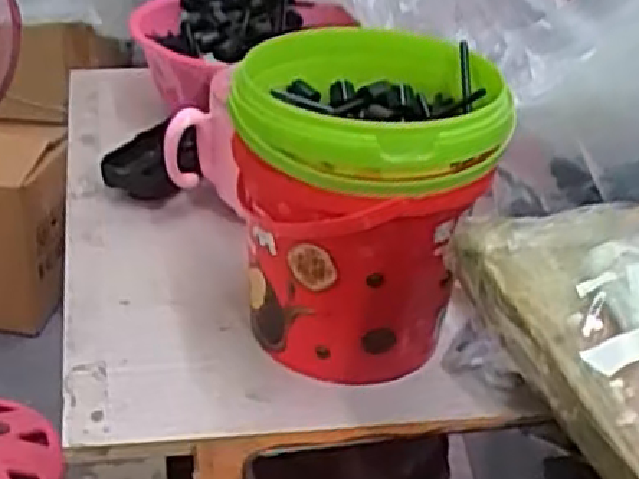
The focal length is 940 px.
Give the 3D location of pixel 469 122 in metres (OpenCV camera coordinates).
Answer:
(0.066, -0.052, 0.428)

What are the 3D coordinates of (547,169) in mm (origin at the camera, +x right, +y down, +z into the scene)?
(133, -42, 570)

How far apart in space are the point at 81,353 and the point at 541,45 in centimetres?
31.2

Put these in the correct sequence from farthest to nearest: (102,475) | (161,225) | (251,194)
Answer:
(102,475), (161,225), (251,194)

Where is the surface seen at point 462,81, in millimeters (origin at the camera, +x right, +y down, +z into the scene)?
(71, -80, 483)

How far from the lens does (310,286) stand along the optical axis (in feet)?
1.542

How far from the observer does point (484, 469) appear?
568 mm

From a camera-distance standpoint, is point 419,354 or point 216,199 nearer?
point 419,354

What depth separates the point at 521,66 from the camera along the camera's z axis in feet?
1.805

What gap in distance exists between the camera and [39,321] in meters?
1.572

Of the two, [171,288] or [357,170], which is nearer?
[357,170]

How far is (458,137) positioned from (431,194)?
0.029 metres

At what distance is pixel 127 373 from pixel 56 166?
1050 millimetres

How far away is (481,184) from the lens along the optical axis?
451 mm

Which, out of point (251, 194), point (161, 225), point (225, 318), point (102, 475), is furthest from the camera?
point (102, 475)

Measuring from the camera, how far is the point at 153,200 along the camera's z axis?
636 millimetres

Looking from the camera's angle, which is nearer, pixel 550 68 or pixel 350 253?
pixel 350 253

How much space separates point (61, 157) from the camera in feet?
4.807

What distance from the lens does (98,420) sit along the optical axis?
0.458 m

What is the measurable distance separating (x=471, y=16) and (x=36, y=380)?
121.7cm

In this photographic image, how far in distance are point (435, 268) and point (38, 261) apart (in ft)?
3.901

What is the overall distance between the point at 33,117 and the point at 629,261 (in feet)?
4.566

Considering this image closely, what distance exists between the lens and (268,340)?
0.509 metres
